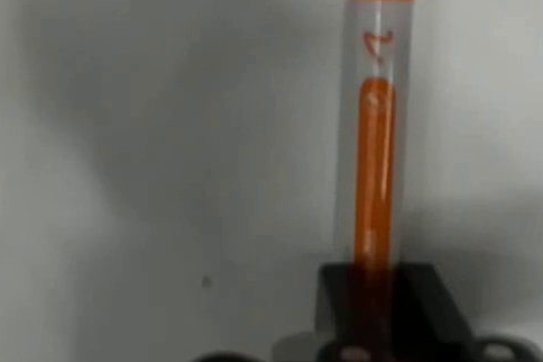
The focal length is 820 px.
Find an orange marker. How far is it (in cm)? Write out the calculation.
Position in the image: (377, 33)
Edge pixels: (343, 119), (403, 123)
Size in pixels = sqrt((403 - 343)**2 + (123 - 119)**2) = 60 px
Actual size ~ 1.2 cm
Distance from the camera = focal length * actual size / size in pixels = 820 * 1.2 / 60 = 16.4 cm
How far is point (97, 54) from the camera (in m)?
0.165
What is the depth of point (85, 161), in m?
0.170
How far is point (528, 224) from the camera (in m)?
0.179
